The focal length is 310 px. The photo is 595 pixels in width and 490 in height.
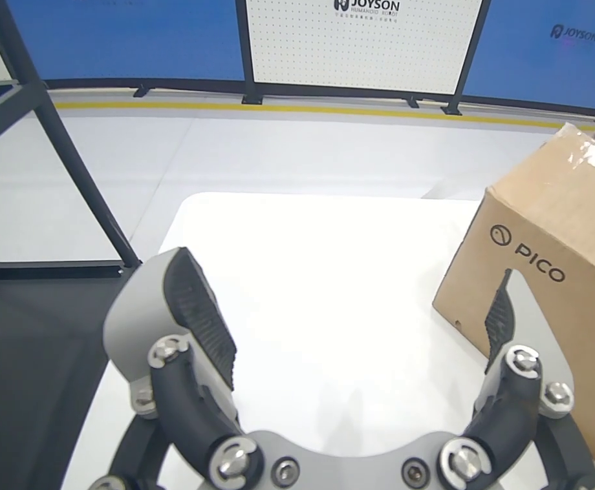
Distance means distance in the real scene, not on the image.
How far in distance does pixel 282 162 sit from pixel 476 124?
4.745 ft

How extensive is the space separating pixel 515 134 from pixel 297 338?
2388mm

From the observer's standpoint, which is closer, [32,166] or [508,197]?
[508,197]

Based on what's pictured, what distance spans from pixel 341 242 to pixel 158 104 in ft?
7.350

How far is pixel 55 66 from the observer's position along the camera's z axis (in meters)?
2.159

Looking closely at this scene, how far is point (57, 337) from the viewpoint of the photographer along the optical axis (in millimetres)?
575

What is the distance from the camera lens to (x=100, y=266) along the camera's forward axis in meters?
0.659

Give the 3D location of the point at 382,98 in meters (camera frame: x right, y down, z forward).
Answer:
(0.620, -1.082, 2.222)

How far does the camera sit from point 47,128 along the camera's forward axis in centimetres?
45.3

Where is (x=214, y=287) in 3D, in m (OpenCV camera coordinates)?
(-0.095, 0.050, 0.376)

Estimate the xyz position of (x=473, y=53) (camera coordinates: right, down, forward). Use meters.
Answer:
(1.179, -1.312, 1.930)

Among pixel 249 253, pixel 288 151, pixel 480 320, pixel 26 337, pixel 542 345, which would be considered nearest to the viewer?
pixel 542 345

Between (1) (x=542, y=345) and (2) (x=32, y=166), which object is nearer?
(1) (x=542, y=345)

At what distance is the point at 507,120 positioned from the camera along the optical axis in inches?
82.11

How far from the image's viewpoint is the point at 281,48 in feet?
6.724

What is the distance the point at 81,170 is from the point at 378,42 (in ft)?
6.821

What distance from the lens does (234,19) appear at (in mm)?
1945

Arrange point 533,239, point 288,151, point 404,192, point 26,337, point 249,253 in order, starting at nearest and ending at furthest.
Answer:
point 533,239 < point 249,253 < point 26,337 < point 404,192 < point 288,151

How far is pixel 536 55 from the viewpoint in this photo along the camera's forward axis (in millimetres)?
1882

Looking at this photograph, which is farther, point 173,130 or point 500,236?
point 173,130

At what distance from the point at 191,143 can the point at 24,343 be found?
1.495 meters

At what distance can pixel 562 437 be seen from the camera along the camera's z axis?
0.064 meters

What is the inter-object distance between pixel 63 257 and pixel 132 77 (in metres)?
1.486
